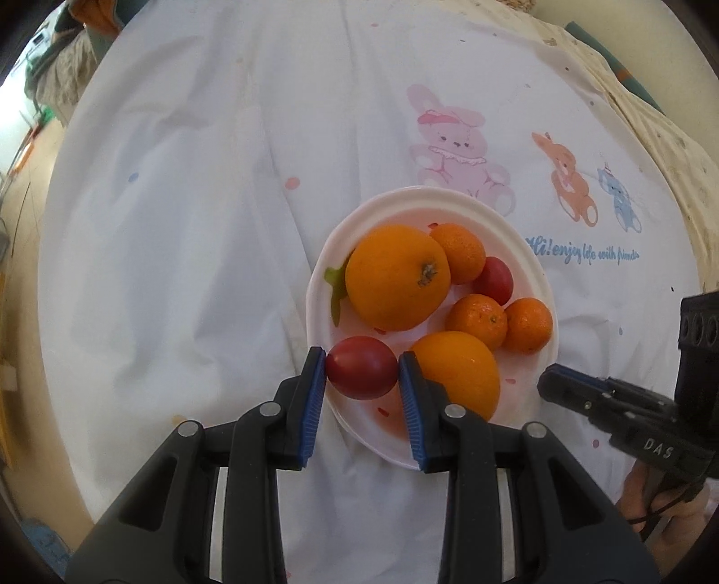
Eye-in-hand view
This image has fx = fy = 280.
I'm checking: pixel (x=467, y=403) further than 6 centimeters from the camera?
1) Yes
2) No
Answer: 1) Yes
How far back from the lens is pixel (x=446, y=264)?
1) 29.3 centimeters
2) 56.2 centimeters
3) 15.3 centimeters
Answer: 3) 15.3 centimeters
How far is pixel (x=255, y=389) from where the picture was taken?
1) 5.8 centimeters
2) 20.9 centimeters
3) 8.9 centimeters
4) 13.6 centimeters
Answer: 4) 13.6 centimeters
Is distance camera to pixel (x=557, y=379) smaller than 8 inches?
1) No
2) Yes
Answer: 2) Yes
